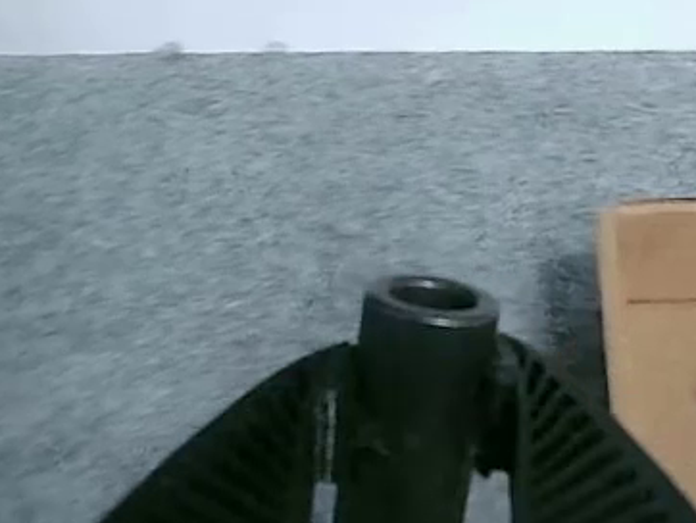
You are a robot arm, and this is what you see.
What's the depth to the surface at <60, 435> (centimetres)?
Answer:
The camera is 28.4 cm from the surface at <60, 435>.
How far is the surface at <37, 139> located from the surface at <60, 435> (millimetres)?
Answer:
It comes to 200 mm.
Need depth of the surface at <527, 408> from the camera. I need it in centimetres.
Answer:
Approximately 11.1 cm.
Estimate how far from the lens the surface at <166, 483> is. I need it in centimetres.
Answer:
The surface at <166, 483> sits about 9.6 cm away.
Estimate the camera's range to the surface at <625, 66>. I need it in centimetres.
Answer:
41.6 cm, roughly.
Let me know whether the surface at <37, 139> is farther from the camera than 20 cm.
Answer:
Yes.
